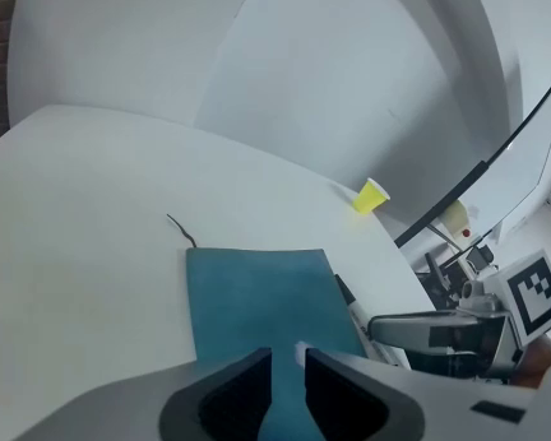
Input: which one is more distant pixel (204,255) or pixel (199,315)
Output: Measured from the camera, the farther of pixel (204,255) and pixel (199,315) is pixel (204,255).
Input: How far back from the lens is pixel (271,343)?
Output: Pixel (271,343) appears at a camera distance of 129mm.
Input: What's the straight distance from pixel (142,152) over to pixel (204,255)?
Output: A straight line from pixel (142,152) to pixel (204,255) would be 179mm long.
Input: Could you estimate how far pixel (211,278) is from the camera?
Output: As far as I can tell, pixel (211,278) is 149mm from the camera.
Input: How far back from the lens is pixel (416,242)?
Output: The depth of pixel (416,242) is 1468mm.
Input: depth from camera for pixel (142,152)
Output: In this image, the depth of pixel (142,152) is roughly 228mm.
